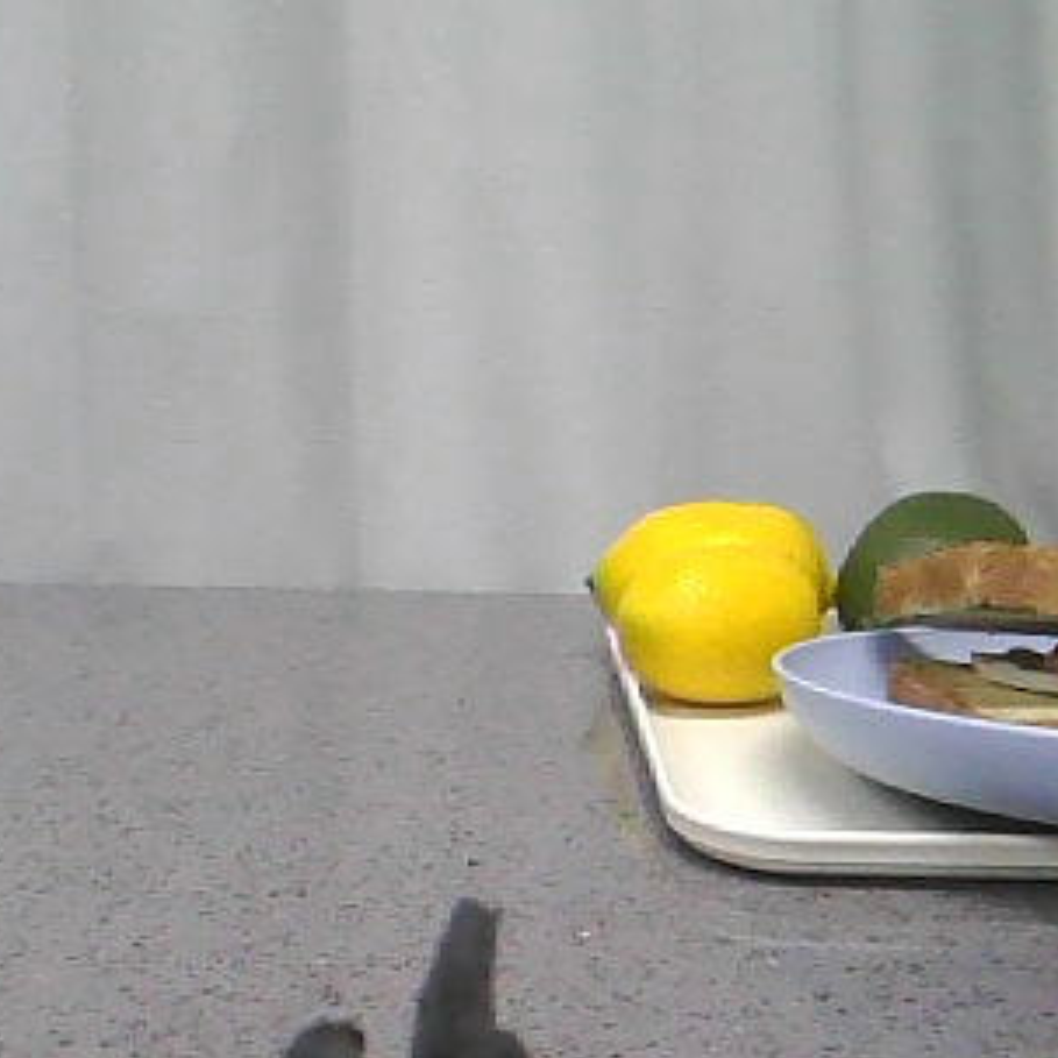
[request] In the image, should the tray at (752, 794) move up or down to reach the lemon at (707, 619)?
[reply] up
[request] Which horizontal direction should the tray at (752, 794) be moved so that it is in the centre of the image, not off to one side?
[reply] left
[request] Quick check: is the lemon at (707, 619) less than 10 cm wide?
[reply] Yes
